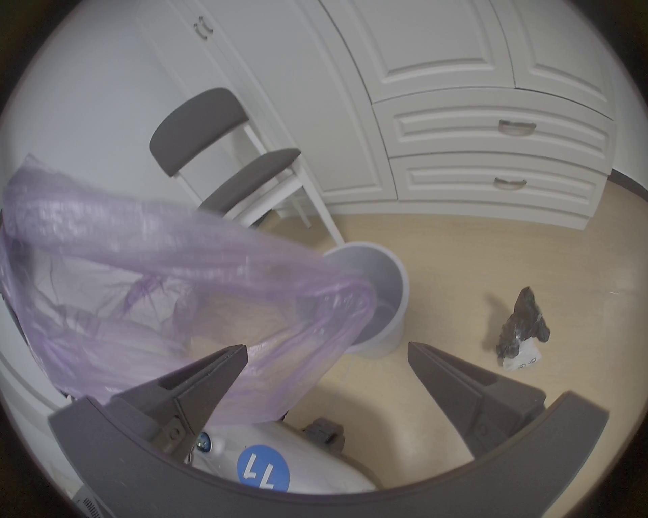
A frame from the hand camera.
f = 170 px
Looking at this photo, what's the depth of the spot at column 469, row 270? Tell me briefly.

Maybe 43.2 cm.

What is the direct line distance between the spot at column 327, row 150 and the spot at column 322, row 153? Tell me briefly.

Roughly 2.6 cm.

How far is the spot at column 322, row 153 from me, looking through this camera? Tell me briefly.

It's 61.4 cm away.

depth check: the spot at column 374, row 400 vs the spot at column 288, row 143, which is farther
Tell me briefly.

Probably the spot at column 288, row 143.

